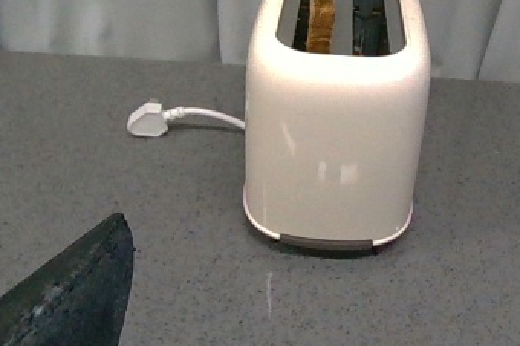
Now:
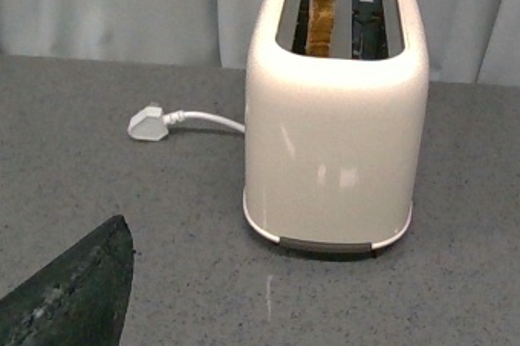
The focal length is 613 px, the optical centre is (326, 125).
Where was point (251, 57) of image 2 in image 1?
[251, 53]
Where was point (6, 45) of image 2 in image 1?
[5, 40]
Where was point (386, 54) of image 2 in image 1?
[387, 50]
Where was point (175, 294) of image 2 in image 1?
[174, 291]
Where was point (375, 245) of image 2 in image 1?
[376, 242]
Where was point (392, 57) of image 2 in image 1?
[393, 53]
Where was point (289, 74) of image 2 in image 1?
[290, 70]
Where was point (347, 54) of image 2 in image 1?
[348, 50]
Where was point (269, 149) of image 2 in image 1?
[270, 145]
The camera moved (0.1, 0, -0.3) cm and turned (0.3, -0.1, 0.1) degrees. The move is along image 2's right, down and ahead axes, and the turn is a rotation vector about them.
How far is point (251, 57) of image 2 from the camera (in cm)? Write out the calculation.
Match in image 1: (251, 53)
Lens distortion: small
With the camera's turn undone = (251, 53) rotated by (-0.3, 0.1, -0.1) degrees = (252, 56)
Shift in x = 252 − 251 = 1 px, too small to triangulate
Depth ≈ 42.0 cm
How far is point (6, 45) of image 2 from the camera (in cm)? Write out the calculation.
Match in image 1: (5, 40)
Lens distortion: small
With the camera's turn undone = (5, 40) rotated by (-0.3, 0.1, -0.1) degrees = (6, 44)
Shift in y = 44 − 45 = -1 px, too small to triangulate
Depth ≈ 73.8 cm
